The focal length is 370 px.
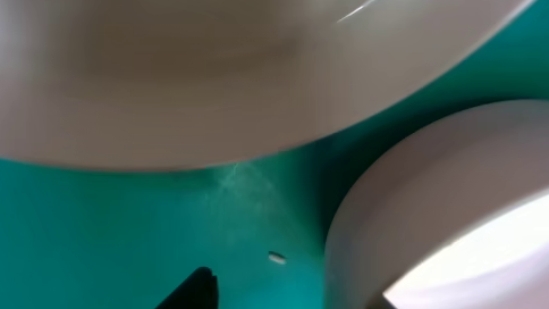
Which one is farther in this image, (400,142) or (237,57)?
(400,142)

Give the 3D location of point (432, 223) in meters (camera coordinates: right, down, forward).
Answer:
(0.030, 0.013, 0.070)

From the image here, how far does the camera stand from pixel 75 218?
0.113m

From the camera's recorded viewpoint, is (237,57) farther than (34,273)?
No

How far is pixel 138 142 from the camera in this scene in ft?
0.282

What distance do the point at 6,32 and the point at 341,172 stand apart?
3.56 inches

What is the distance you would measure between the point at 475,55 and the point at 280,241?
8.1 centimetres

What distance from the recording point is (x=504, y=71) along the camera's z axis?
0.098m

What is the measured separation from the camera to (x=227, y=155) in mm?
86

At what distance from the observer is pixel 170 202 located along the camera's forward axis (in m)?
0.113

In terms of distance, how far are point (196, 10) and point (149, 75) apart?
19 millimetres

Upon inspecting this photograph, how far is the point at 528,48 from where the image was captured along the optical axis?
0.095m

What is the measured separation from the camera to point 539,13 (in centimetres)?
9.1

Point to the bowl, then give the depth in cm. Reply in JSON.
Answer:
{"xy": [505, 236], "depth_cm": 13.2}

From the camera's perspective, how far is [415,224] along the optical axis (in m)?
0.073

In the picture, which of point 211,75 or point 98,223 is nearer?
point 211,75

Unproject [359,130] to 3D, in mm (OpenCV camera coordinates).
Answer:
(24, -7, 105)

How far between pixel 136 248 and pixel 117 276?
0.016 m
